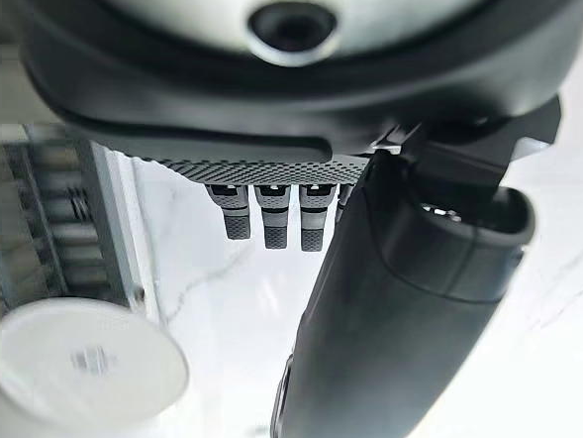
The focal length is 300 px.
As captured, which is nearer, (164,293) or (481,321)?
(481,321)

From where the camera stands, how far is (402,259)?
0.209 feet

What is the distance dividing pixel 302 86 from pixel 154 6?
2.5 cm

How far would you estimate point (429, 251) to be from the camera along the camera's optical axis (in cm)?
6.0

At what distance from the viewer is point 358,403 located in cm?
8.0

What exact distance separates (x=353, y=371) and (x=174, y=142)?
0.238 feet

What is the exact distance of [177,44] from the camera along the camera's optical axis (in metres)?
0.051

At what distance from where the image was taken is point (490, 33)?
0.045 meters

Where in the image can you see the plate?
(84, 373)

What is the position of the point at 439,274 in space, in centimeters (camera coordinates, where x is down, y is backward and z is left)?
(1.2, -6.1, -3.1)

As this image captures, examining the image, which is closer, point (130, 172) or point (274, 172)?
point (274, 172)

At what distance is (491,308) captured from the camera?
6.3cm

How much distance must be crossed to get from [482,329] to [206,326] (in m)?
0.605

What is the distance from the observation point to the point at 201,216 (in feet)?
1.764

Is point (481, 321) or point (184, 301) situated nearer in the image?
point (481, 321)

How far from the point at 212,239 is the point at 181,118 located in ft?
1.672

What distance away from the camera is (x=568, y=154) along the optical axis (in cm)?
52.1

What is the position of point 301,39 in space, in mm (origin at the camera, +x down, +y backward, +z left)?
(-29, -51, -2)
